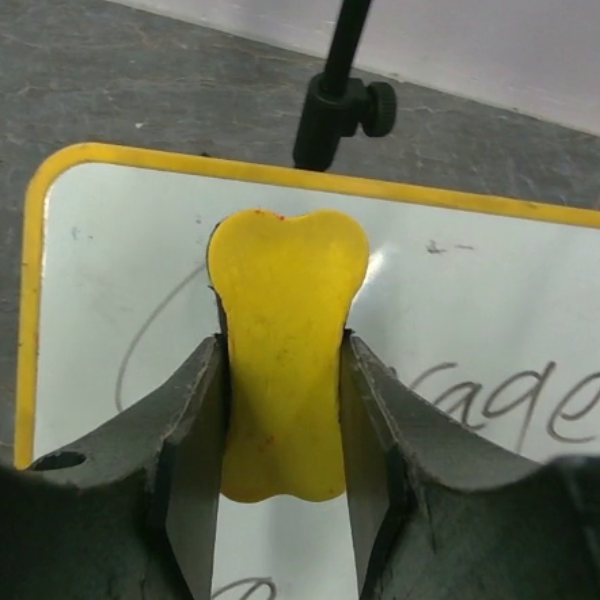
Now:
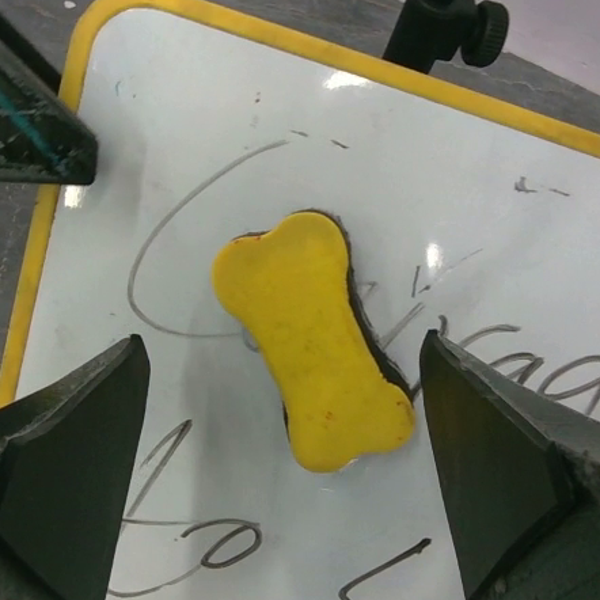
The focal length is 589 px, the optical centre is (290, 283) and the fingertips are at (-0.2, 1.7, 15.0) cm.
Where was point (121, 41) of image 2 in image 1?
[70, 194]
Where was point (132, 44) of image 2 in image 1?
[80, 195]
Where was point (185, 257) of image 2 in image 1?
[160, 364]
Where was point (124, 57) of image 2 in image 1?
[75, 207]
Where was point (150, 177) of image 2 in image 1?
[116, 302]
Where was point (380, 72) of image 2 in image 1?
[297, 180]
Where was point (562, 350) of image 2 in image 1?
[495, 374]
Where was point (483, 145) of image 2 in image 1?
[395, 222]
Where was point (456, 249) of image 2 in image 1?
[392, 310]
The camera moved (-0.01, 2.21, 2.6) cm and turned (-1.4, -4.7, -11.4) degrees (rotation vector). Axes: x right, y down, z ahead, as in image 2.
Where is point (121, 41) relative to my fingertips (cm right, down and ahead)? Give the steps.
In image 1: (70, 194)
Lens distortion: small
With the camera's turn undone = (70, 194) rotated by (1.4, 4.7, 11.4) degrees = (145, 146)
Parallax in y = 146 - 41 = 105 px
Pixels from centre = 146 - 283 = -137 px
Depth = (focal length × move down - pixels from centre × move ahead) / parallax = (589 × 2.21 - (-137) × 2.6) / 105 = (1301.69 - (-356.2)) / 105 = 1657.89 / 105 = 15.8 cm
Right of the camera = (x - centre x) × depth / focal length = (121 - 290) × 15.8 / 589 = -4.5 cm
Down from the camera = (y - centre y) × depth / focal length = (41 - 283) × 15.8 / 589 = -6.5 cm
Offset = (right, down, depth) - fingertips = (-4.5, -6.5, 15.8) - (-0.2, 1.7, 15.0) = (-4.3, -8.2, 0.8) cm
Between the fingers? no
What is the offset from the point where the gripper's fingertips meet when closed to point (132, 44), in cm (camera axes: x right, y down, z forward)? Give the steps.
In image 1: (80, 195)
Lens distortion: small
With the camera's turn undone = (80, 195) rotated by (1.4, 4.7, 11.4) degrees = (154, 148)
Parallax in y = 148 - 44 = 104 px
Pixels from centre = 148 - 283 = -135 px
Depth = (focal length × move down - pixels from centre × move ahead) / parallax = (589 × 2.21 - (-135) × 2.6) / 104 = (1301.69 - (-351)) / 104 = 1652.69 / 104 = 15.9 cm
Right of the camera = (x - centre x) × depth / focal length = (132 - 290) × 15.9 / 589 = -4.3 cm
Down from the camera = (y - centre y) × depth / focal length = (44 - 283) × 15.9 / 589 = -6.5 cm
Offset = (right, down, depth) - fingertips = (-4.3, -6.5, 15.9) - (-0.2, 1.7, 15.0) = (-4.1, -8.2, 0.9) cm
Between the fingers? no
